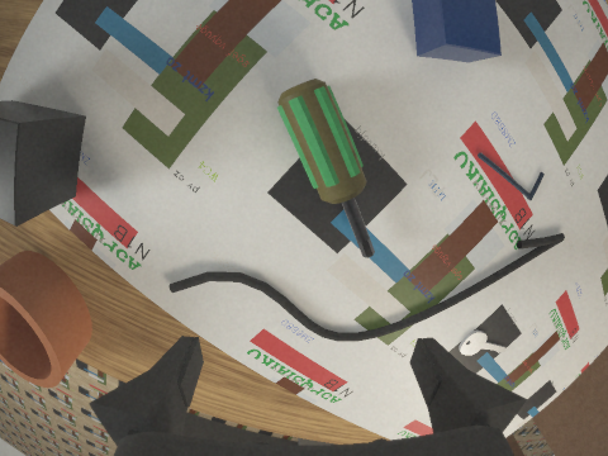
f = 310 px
fingertip-to-key at (478, 343) displacement:
5.3 in to the right, 2.0 in down, 1.8 in forward
the block at (13, 157) vertical displacement from TCP boresight, wrist camera:
3.9 in up
end effector tip to the cube at (456, 29) distance:
6.4 in
